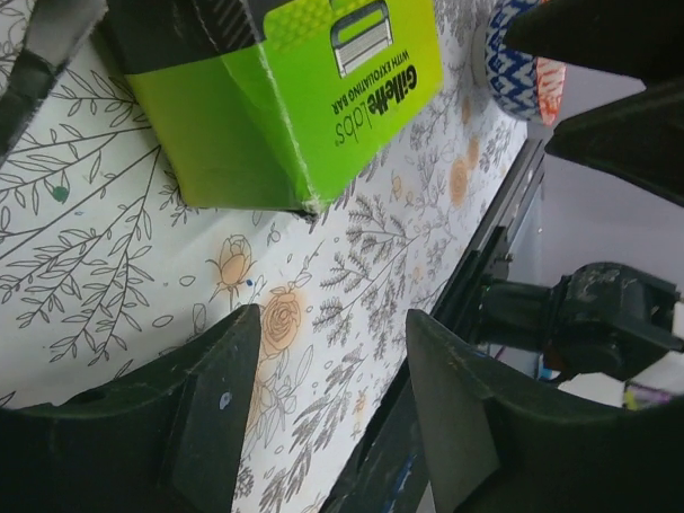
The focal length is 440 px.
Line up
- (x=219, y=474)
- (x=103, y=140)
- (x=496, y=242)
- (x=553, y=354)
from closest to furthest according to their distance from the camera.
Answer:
1. (x=219, y=474)
2. (x=103, y=140)
3. (x=553, y=354)
4. (x=496, y=242)

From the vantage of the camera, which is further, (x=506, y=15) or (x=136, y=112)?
(x=506, y=15)

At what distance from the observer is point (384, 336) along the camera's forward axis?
0.277 m

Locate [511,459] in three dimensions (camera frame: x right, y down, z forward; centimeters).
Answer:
(2.4, 2.9, 6.1)

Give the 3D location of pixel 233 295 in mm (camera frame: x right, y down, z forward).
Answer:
(-41, 15, 167)

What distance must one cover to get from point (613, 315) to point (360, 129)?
0.292 metres

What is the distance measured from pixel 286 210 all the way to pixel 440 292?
0.818 ft

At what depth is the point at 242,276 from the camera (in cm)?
17.0

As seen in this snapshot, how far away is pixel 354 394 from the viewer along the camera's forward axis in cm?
25.2

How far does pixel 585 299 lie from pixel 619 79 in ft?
1.017

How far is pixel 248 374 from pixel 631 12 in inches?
8.65

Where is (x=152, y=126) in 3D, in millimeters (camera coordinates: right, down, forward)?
(-57, -39, 132)

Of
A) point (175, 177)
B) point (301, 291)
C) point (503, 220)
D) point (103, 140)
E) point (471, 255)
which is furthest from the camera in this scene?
point (503, 220)

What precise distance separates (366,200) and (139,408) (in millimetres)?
189

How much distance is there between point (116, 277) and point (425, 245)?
225 mm

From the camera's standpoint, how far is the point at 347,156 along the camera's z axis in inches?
5.01

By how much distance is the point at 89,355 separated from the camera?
0.404 ft

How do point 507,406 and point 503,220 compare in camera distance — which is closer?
point 507,406

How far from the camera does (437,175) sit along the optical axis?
32.0 centimetres

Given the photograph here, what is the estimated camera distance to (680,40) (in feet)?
0.667

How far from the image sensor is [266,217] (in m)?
0.178

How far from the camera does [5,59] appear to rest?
0.100 metres

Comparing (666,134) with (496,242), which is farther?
(496,242)
